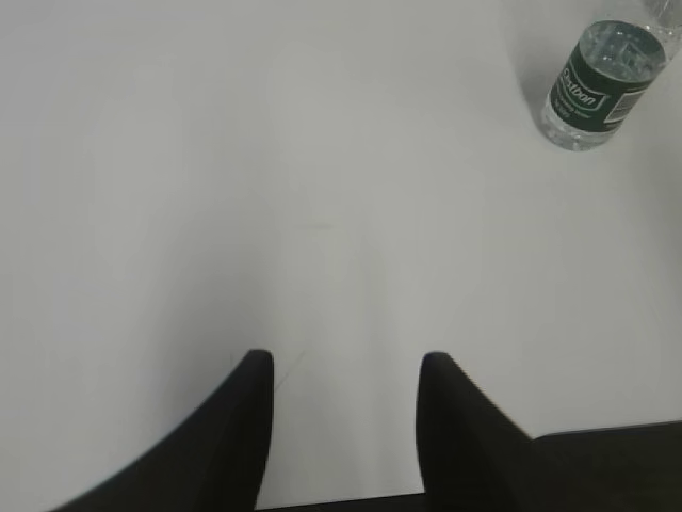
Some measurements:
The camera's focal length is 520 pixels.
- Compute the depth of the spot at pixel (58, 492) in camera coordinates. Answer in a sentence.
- From where the picture was taken, the spot at pixel (58, 492) is about 30.5cm away.
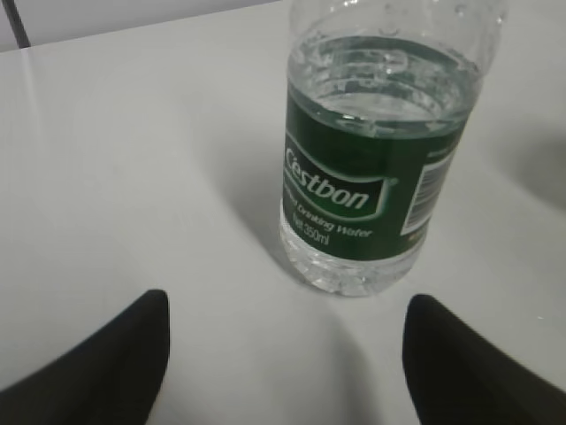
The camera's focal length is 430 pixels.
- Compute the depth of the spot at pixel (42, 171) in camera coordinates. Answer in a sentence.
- From where the picture was taken, the spot at pixel (42, 171) is about 23.6cm away.
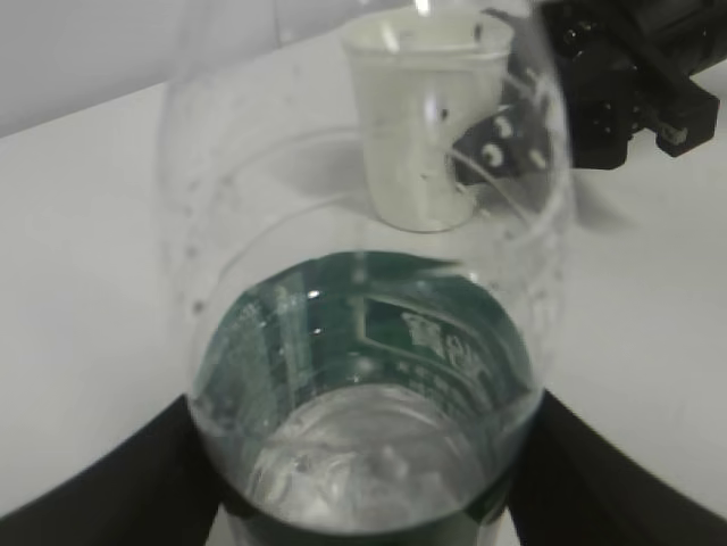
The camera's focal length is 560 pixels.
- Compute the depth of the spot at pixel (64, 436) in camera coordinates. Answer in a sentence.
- From where the picture was taken, the spot at pixel (64, 436) is about 18.0cm away.
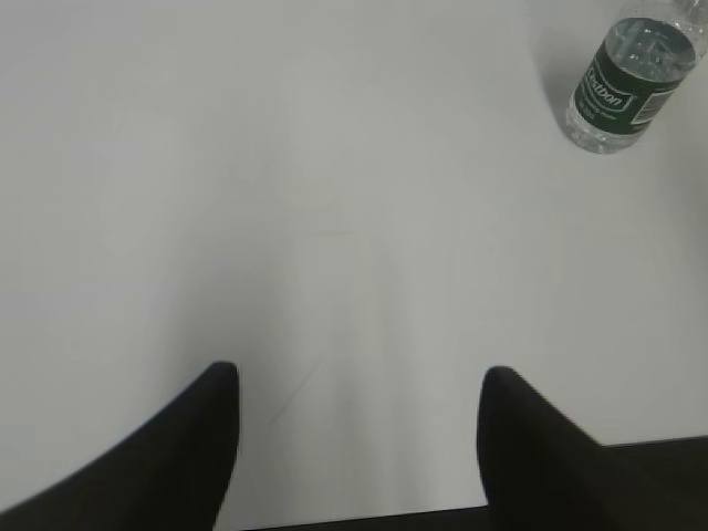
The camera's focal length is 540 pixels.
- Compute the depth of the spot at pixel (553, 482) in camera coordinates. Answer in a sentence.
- From where the picture was taken, the spot at pixel (553, 482) is about 8.2cm away.
